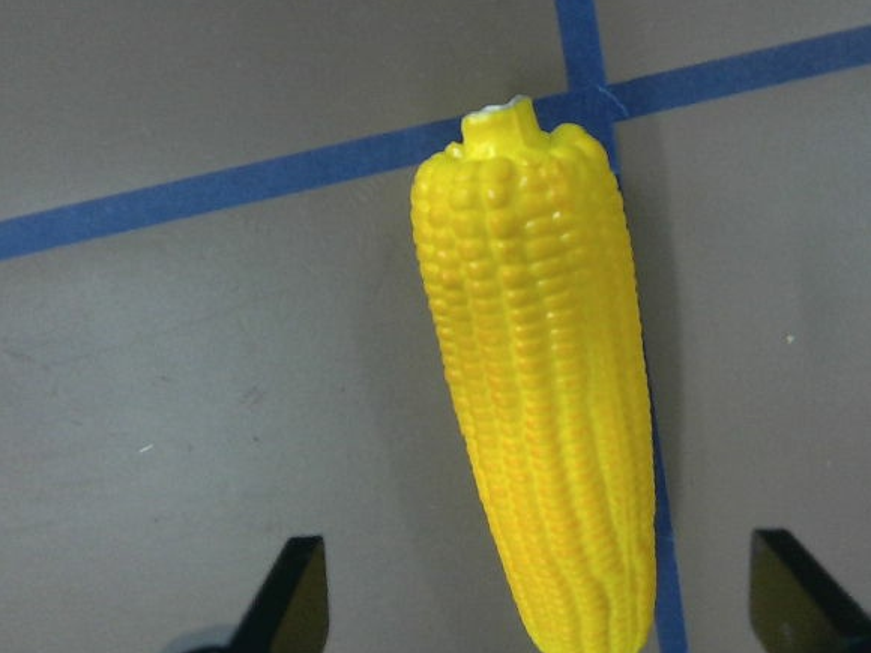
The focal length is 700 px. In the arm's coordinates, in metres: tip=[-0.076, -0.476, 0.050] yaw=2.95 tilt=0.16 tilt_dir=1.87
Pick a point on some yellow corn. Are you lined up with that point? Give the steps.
Yellow corn: pixel (520, 236)
Spot straight below the gripper: (526, 518)
Gap right in the picture ≈ -0.002 m
Gap up in the picture ≈ 0.072 m
Picture right, in the arm's axes = (cos(yaw), sin(yaw)) = (cos(2.95), sin(2.95)) = (-0.982, 0.190)
Picture up, in the arm's axes = (-sin(yaw), cos(yaw)) = (-0.190, -0.982)
Move = gap right × picture right + gap up × picture up = -0.002 × (-0.982, 0.190) + 0.072 × (-0.190, -0.982) = (-0.012, -0.071) m
Goal = tip + move = (-0.076, -0.476) + (-0.012, -0.071) = (-0.088, -0.547) m
Distance to move = √((-0.012)² + (-0.071)²) = 0.072 m
Lined up (within 0.02 m)? 0.072 ≥ 0.02, so no
